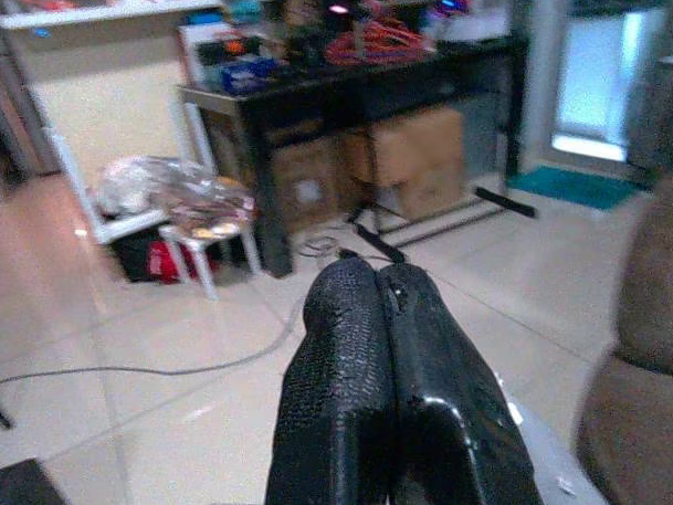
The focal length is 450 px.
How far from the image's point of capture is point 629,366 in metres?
0.701

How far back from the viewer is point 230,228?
1.543 meters

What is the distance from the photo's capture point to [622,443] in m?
0.597

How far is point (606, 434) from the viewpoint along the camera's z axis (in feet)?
2.037

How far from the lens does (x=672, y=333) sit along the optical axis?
2.087 feet

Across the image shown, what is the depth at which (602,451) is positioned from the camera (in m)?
0.610

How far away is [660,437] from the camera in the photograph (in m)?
0.583

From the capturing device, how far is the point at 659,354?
66.1cm

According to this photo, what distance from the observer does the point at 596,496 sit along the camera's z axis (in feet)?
1.759
